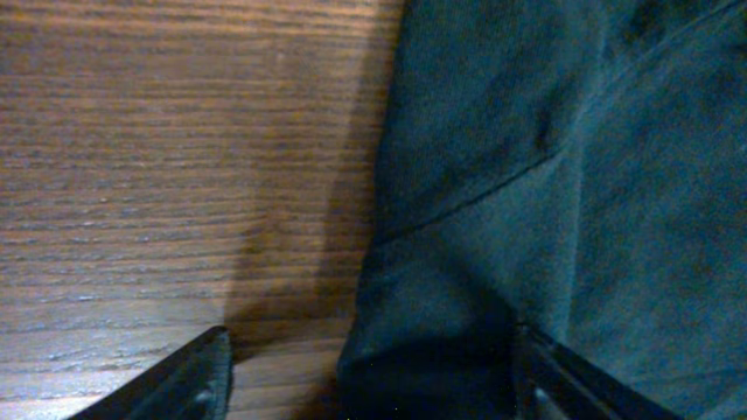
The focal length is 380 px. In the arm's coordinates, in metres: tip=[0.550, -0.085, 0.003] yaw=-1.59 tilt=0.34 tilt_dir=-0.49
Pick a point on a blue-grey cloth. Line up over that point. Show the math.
Blue-grey cloth: pixel (562, 162)
Going straight down, the gripper lands at: (368, 335)
Error right in the picture ≈ 0.050 m
Error up in the picture ≈ 0.046 m
Picture right, in the arm's axes = (cos(yaw), sin(yaw)) = (cos(-1.59), sin(-1.59)) = (-0.019, -1.000)
Picture up, in the arm's axes = (-sin(yaw), cos(yaw)) = (1.000, -0.019)
Move = error right × picture right + error up × picture up = 0.050 × (-0.019, -1.000) + 0.046 × (1.000, -0.019) = (0.045, -0.051) m
New position = tip + move = (0.550, -0.085) + (0.045, -0.051) = (0.595, -0.136) m
Length of the move = √(0.045² + (-0.051)²) = 0.068 m
Lined up to begin with (within 0.02 m)? 0.068 ≥ 0.02, so no
